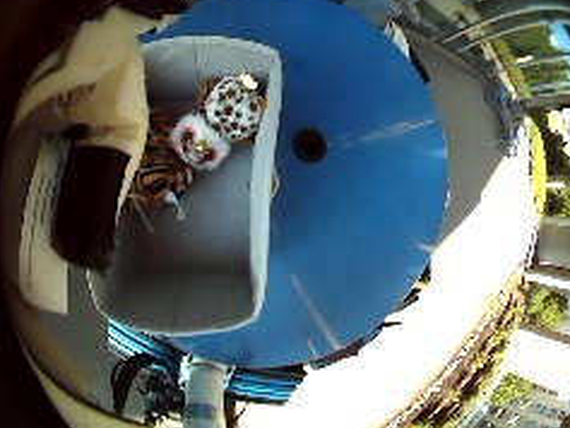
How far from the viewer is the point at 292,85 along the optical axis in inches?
13.45

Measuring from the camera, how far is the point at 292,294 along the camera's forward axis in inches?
14.84

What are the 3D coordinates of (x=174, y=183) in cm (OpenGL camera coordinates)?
(-15.8, 4.1, -24.0)

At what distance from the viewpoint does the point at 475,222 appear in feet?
5.543

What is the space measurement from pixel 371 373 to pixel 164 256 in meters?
2.352

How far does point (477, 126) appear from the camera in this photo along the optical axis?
5.232 feet

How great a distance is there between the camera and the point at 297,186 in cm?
36.2

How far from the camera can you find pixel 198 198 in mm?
312

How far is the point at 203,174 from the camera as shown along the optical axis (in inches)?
12.23

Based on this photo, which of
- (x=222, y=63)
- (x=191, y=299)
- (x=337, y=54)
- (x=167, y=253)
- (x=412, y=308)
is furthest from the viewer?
(x=412, y=308)

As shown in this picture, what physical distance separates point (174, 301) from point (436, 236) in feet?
2.354

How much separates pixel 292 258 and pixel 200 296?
0.189 meters

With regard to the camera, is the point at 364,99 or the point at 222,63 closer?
the point at 222,63

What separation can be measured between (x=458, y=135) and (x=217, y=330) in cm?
274.4

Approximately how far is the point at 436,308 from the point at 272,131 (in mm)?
2733

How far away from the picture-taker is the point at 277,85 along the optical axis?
18.5cm

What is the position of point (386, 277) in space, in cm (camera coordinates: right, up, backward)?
(27.3, -18.2, -43.5)

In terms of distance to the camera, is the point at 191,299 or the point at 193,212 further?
the point at 193,212

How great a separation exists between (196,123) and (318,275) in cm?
36.1

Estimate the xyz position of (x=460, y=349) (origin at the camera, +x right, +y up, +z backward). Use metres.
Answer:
(3.730, -3.222, -2.138)

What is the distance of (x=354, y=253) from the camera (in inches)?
15.92

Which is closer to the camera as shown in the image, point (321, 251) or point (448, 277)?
point (321, 251)

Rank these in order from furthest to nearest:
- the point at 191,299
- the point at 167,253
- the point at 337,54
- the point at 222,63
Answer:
the point at 337,54
the point at 167,253
the point at 191,299
the point at 222,63
